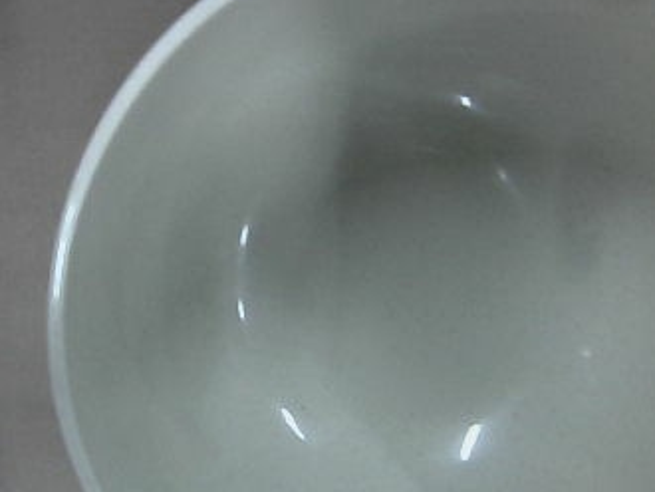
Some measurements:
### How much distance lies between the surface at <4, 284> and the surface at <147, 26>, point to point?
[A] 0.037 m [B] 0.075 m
B

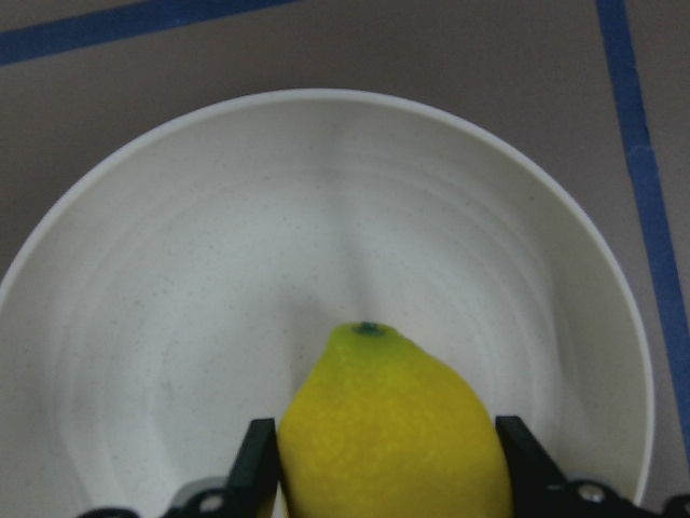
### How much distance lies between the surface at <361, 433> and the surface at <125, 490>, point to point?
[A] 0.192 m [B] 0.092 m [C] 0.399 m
B

